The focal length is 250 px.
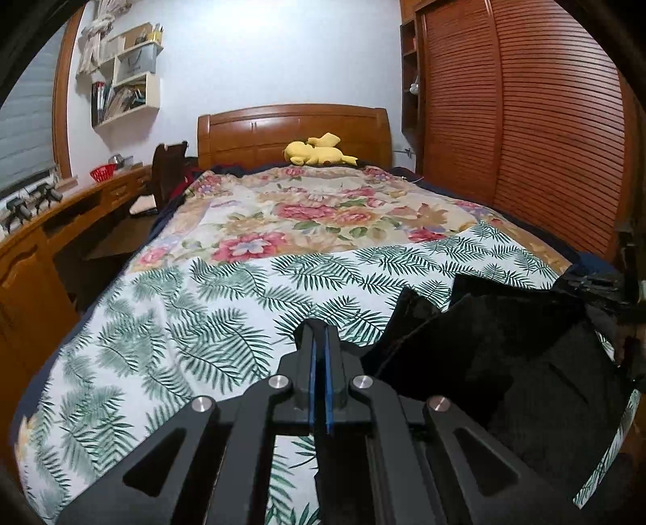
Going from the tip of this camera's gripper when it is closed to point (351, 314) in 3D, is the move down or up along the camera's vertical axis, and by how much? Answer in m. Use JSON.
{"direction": "down", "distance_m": 0.045}

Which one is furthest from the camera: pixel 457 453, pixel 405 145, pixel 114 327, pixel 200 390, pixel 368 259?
pixel 405 145

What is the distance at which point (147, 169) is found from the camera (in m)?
1.45

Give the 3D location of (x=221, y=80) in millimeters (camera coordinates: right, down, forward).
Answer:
(-737, -1404, 1345)

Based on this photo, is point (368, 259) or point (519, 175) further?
point (519, 175)

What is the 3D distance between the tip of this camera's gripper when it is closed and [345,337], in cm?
26.8

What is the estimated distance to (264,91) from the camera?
57.93 inches

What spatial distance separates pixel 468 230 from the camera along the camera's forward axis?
69.3 cm

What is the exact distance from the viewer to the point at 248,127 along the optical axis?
152.0 centimetres

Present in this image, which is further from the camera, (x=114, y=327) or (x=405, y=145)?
(x=405, y=145)

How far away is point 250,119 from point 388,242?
147.8 cm

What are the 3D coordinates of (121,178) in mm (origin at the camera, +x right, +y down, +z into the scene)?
(-1261, -575, 1114)

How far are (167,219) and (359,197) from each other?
87.3cm

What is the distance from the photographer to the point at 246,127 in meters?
1.52

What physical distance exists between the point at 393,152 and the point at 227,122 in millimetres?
1364

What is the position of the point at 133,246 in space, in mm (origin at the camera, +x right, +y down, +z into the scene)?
(-845, -101, 888)

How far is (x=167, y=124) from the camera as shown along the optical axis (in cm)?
140.2

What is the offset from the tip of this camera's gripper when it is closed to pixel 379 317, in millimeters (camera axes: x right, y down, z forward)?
(102, 49, 290)

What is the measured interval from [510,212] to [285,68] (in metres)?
1.77

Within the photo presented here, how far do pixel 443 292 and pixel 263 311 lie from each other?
360mm

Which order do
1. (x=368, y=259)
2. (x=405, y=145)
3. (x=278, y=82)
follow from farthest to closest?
(x=405, y=145) → (x=278, y=82) → (x=368, y=259)

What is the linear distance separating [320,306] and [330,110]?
1.70 meters

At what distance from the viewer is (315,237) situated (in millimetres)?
714

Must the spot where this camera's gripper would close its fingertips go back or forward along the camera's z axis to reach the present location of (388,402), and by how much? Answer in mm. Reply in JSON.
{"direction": "back", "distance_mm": 63}

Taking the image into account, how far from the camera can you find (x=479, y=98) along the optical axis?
2.817 feet

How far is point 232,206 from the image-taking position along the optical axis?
3.372 feet
